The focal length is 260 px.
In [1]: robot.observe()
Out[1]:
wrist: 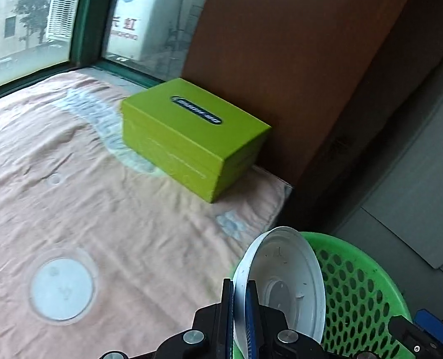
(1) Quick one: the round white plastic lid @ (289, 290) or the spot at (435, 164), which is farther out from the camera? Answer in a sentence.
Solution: The spot at (435, 164) is further away.
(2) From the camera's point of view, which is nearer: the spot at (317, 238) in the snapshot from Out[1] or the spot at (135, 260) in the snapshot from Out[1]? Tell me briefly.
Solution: The spot at (135, 260) in the snapshot from Out[1].
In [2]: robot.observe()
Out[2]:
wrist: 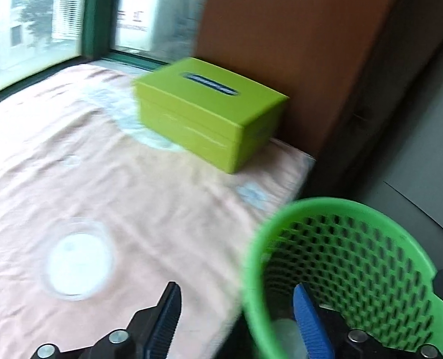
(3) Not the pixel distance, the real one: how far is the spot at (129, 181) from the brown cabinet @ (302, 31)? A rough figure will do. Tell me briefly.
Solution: 14 in
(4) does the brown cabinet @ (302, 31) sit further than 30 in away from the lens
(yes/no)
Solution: no
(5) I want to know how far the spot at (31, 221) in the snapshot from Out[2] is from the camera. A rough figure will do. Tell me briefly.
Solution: Depth: 10 in.
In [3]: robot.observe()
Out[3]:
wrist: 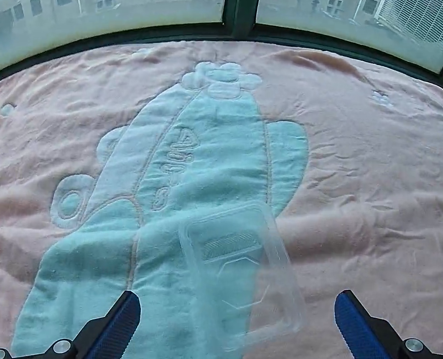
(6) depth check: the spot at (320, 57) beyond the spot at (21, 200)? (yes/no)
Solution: yes
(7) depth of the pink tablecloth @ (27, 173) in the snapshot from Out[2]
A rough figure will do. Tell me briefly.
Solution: 12 in from the camera.
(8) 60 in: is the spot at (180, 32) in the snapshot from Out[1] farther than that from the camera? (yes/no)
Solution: no
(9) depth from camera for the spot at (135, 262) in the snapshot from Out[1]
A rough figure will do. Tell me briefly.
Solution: Around 11 in.
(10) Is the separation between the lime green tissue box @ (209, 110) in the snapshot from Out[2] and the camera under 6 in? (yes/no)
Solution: no
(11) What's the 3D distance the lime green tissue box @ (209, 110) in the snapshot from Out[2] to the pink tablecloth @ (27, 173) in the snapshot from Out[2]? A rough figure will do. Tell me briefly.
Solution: Looks like 11 in.
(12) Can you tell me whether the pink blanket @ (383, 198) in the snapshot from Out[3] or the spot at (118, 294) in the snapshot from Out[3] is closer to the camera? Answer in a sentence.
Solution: The spot at (118, 294) in the snapshot from Out[3] is closer to the camera.
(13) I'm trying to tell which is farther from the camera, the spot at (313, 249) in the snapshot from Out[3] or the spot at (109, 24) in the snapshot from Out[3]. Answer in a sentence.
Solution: The farther one is the spot at (109, 24) in the snapshot from Out[3].
